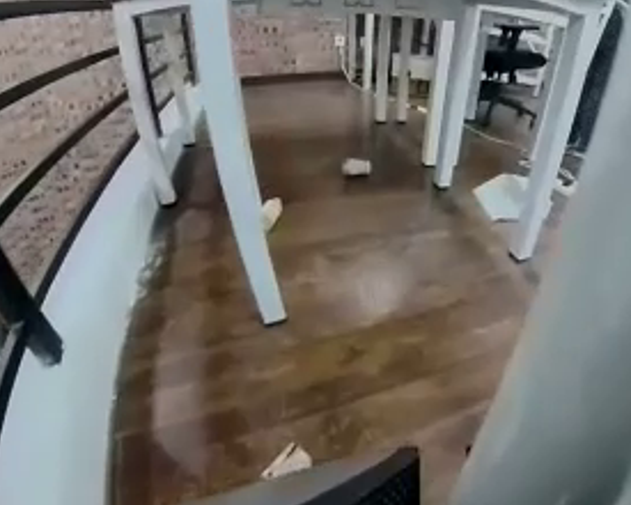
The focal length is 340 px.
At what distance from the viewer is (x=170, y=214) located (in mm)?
1353

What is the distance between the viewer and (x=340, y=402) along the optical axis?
652 millimetres

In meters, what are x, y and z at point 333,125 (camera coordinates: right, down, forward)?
(0.086, -0.760, 2.062)

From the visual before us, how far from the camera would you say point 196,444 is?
0.63 metres

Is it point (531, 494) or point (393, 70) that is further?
point (393, 70)

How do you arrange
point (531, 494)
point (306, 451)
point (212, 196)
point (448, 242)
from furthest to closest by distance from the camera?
point (212, 196), point (448, 242), point (306, 451), point (531, 494)

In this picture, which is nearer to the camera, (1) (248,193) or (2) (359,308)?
(1) (248,193)

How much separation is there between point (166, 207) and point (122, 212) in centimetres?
25.8

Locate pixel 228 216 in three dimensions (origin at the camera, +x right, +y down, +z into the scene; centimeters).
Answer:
(-30.9, -12.6, 128.4)

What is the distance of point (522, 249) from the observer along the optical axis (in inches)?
35.21

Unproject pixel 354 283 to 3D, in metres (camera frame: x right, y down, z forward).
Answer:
(0.101, 0.082, 0.924)

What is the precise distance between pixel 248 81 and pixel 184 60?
65.6 cm

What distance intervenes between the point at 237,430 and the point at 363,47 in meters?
3.26

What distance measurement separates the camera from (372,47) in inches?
108.12

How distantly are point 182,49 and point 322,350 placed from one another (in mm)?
2913

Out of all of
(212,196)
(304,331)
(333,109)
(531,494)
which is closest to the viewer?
(531,494)

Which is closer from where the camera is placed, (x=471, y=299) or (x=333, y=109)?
(x=471, y=299)

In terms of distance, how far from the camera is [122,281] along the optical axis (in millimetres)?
978

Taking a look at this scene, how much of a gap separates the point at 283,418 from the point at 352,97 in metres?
2.53

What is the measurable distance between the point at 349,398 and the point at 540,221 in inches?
27.99

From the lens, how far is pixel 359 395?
65.5cm

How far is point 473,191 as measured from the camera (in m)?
1.29

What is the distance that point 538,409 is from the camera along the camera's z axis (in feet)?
0.16
